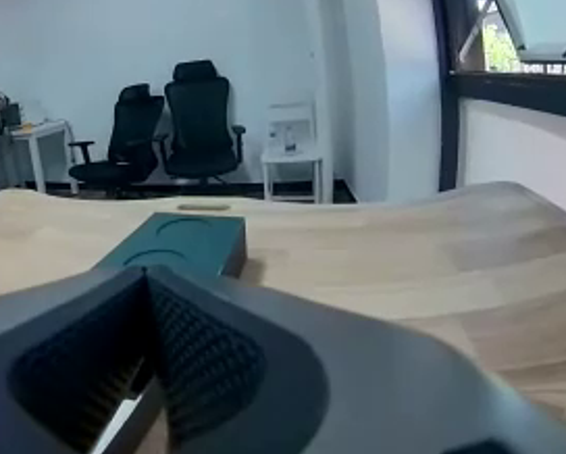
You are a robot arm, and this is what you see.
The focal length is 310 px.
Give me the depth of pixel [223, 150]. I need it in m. 2.321
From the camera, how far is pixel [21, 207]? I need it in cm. 64.1
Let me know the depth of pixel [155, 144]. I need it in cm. 226.9
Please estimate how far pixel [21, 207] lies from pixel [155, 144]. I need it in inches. 69.5
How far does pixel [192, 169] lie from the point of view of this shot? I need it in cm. 204.1
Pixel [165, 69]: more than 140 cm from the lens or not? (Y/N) Y
